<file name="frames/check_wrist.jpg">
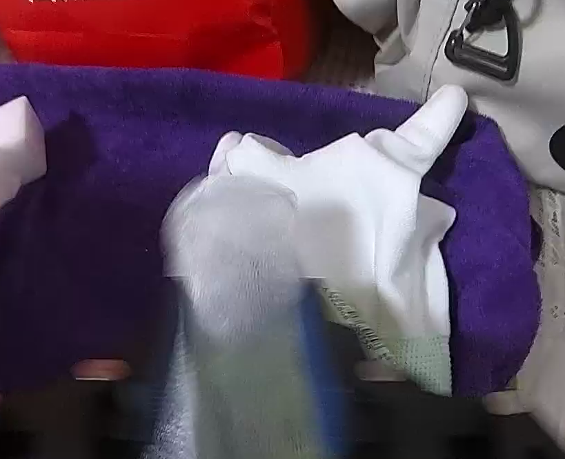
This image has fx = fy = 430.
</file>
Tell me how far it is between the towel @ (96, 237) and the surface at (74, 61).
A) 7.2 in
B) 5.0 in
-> B)
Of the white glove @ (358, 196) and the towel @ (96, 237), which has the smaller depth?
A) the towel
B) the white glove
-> B)
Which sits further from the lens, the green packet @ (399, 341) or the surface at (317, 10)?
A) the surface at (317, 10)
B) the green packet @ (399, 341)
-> A)
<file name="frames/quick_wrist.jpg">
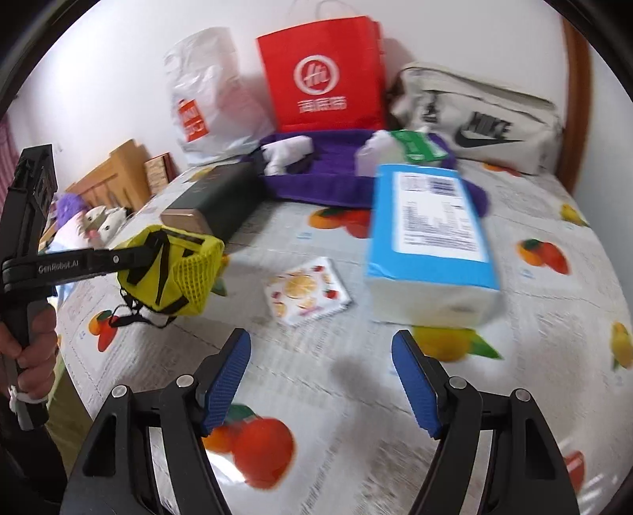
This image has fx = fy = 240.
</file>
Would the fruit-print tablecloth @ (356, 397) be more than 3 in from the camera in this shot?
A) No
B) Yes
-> B)
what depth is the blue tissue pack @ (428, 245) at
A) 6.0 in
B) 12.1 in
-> A)
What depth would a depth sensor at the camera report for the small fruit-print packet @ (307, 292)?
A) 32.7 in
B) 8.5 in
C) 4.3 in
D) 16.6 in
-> B)
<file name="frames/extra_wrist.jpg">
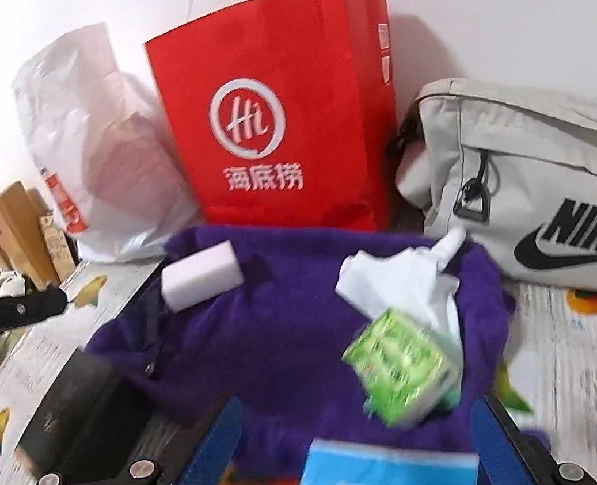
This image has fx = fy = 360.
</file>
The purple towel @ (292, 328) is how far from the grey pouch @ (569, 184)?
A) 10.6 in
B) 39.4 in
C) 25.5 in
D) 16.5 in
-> A)
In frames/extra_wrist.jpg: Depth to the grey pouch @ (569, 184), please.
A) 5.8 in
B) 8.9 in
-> B)
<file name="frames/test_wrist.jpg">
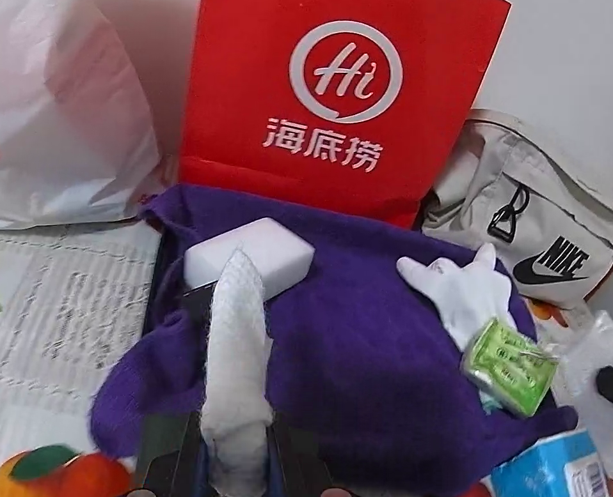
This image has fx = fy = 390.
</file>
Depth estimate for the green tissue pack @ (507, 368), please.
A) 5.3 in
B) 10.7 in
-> B)
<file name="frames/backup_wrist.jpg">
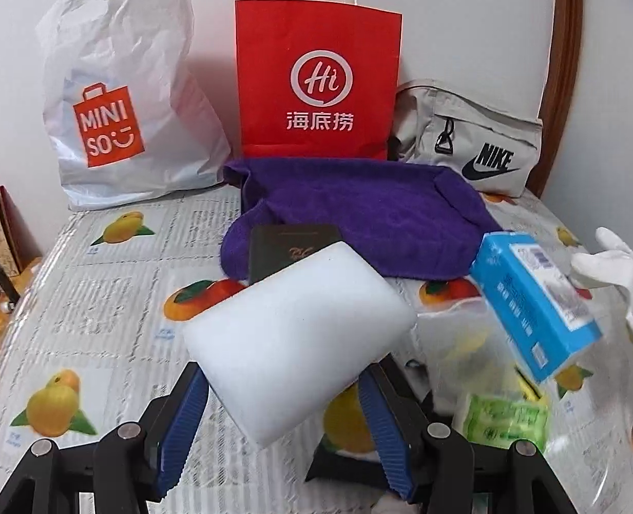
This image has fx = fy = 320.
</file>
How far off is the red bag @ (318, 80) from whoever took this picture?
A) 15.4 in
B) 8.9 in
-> A)
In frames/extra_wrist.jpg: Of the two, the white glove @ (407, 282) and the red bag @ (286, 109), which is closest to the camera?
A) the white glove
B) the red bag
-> A)
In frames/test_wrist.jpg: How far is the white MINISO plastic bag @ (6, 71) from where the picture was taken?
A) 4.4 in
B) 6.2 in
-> B)
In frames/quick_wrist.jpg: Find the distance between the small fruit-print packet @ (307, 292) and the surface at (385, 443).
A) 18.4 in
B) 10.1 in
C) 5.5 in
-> C)
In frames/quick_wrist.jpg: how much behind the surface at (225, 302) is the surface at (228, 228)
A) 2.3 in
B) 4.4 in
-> A)
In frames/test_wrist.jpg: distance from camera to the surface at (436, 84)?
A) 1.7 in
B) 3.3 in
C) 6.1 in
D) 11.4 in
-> D)
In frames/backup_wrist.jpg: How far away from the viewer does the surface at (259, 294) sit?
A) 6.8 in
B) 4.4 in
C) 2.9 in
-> B)
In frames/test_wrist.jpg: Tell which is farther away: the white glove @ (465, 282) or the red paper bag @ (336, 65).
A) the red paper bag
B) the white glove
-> B)
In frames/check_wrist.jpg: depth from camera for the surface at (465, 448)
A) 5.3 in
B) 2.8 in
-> B)
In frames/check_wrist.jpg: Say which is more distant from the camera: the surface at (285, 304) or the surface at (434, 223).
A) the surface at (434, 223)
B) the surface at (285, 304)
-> A)
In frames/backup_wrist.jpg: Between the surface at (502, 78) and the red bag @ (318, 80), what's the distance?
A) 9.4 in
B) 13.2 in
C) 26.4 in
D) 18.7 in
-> D)
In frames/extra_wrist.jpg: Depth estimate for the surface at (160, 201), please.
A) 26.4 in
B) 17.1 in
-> B)
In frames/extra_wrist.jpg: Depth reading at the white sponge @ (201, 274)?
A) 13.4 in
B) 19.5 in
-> A)
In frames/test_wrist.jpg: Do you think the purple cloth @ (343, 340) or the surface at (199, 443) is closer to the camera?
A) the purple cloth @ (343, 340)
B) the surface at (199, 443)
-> B)
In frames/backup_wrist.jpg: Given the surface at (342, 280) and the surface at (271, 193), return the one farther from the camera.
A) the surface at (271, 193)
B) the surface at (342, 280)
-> A)
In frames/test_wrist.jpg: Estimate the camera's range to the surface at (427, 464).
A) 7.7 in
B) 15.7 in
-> A)
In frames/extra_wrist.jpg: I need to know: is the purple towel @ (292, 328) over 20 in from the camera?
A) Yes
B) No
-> B)
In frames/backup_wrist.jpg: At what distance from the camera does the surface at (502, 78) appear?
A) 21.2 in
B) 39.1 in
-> A)
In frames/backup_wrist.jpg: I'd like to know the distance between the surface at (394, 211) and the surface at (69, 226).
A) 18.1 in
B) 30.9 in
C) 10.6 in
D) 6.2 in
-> A)
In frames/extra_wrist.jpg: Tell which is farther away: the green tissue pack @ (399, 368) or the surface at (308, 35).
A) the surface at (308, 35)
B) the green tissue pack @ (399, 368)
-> A)
